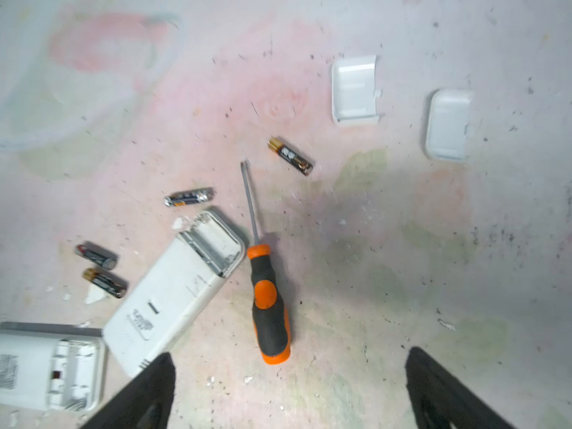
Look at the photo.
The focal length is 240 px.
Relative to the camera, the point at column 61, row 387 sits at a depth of 0.213 m.
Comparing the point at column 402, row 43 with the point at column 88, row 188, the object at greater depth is the point at column 88, row 188.
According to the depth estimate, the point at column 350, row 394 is 0.169 m from the camera.
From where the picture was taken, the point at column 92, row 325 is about 0.222 m away.
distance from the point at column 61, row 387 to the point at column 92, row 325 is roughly 0.055 m
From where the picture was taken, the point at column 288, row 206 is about 0.207 m away.
